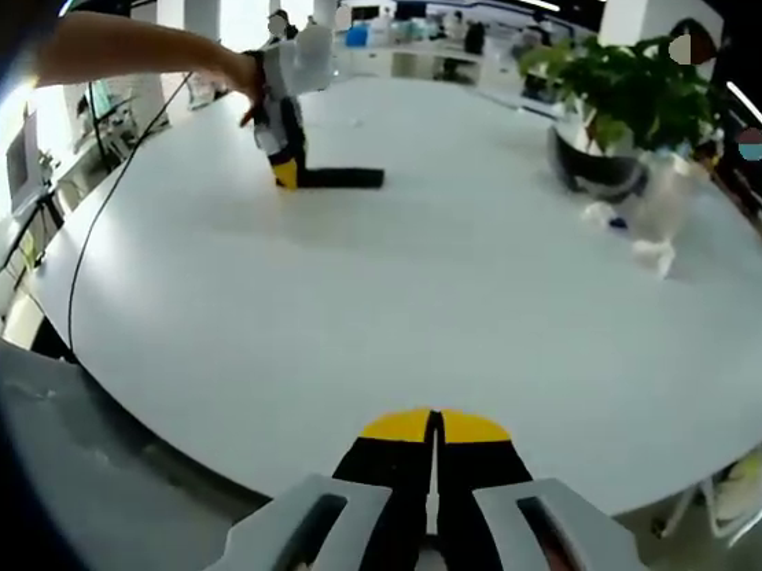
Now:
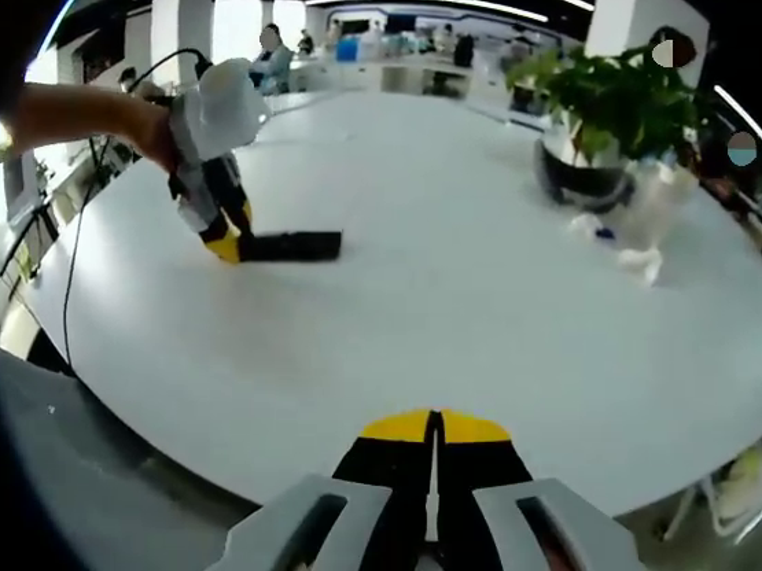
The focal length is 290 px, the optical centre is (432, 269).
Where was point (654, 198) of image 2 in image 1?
[667, 189]
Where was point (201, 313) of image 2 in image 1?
[207, 298]
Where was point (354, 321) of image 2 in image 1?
[365, 307]
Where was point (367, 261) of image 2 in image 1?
[378, 245]
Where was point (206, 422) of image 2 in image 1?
[211, 409]
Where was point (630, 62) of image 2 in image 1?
[645, 53]
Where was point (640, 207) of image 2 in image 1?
[653, 199]
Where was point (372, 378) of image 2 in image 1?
[382, 364]
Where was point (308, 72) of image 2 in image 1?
hidden
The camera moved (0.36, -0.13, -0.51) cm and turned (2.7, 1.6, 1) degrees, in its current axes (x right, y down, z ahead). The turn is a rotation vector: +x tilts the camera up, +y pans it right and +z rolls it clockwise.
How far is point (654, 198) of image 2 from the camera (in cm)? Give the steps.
Match in image 1: (667, 189)
Lens distortion: too large to triangulate
Estimated depth ≈ 30.3 cm
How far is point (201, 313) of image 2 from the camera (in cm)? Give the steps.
Match in image 1: (207, 298)
Lens distortion: too large to triangulate
Estimated depth ≈ 21.2 cm
